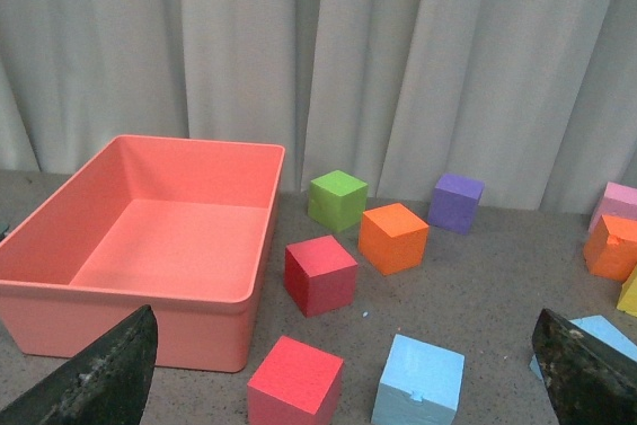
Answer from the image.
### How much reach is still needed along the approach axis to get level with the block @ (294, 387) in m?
0.167 meters

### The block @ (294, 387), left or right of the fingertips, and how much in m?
0.014 meters to the left

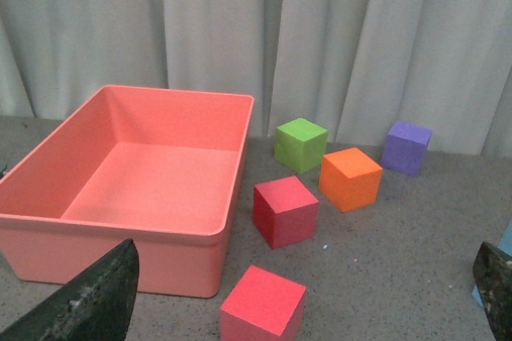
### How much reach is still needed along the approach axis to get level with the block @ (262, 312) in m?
0.166 meters

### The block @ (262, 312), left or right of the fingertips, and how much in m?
0.012 meters to the left

